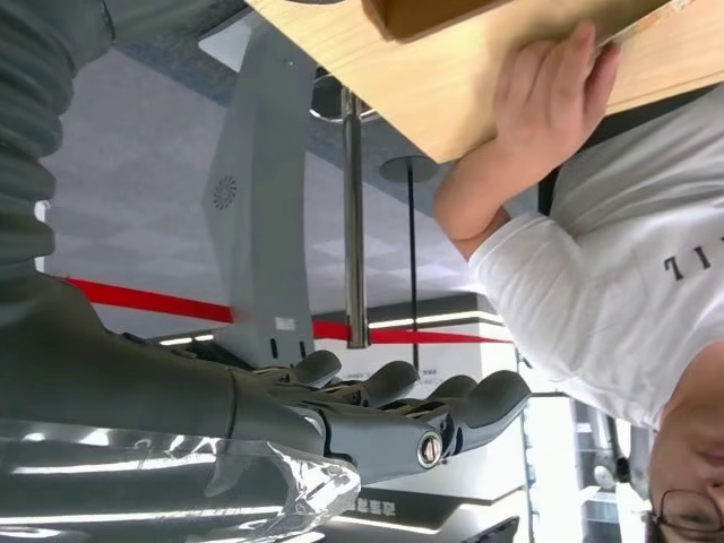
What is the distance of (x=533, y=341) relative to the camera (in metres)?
0.700

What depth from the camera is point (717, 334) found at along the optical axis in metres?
0.654

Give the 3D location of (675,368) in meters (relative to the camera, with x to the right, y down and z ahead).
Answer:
(0.424, 0.131, 0.663)

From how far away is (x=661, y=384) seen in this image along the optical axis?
2.187 ft

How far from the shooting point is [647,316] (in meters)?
0.668

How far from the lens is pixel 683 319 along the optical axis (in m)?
0.659

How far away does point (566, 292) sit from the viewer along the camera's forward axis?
68.0cm

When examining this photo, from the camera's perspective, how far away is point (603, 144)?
0.759 meters

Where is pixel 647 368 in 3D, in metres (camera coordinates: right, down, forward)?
(0.389, 0.131, 0.669)

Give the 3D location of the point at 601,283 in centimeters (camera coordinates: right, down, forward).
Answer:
(33.1, 1.6, 68.3)

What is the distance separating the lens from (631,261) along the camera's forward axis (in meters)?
0.677

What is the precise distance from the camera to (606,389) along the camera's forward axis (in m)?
0.685
